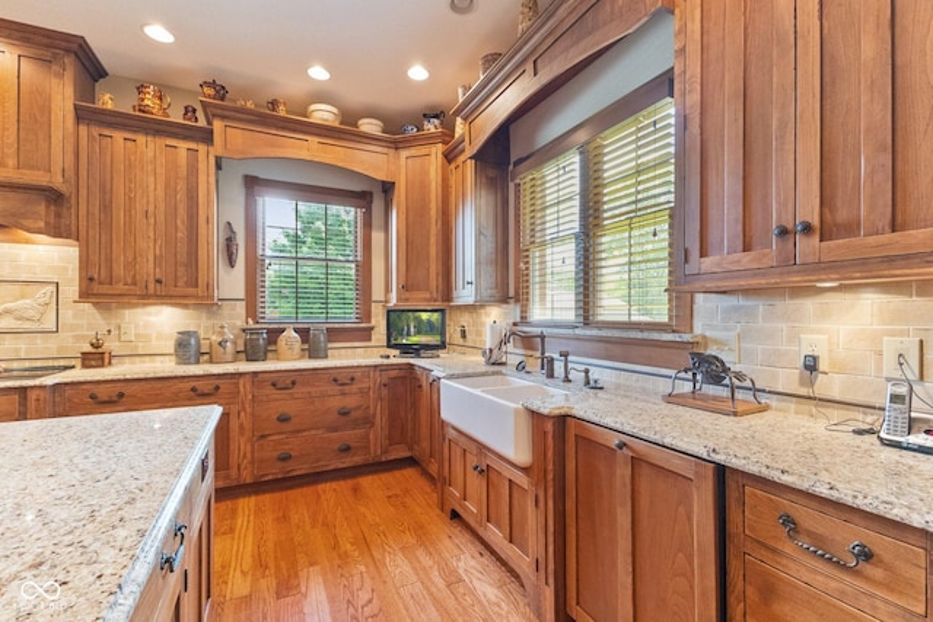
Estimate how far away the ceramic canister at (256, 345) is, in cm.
326.8
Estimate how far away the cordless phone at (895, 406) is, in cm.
110.8
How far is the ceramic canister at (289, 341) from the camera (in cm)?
338.7
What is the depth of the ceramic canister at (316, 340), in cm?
352.0
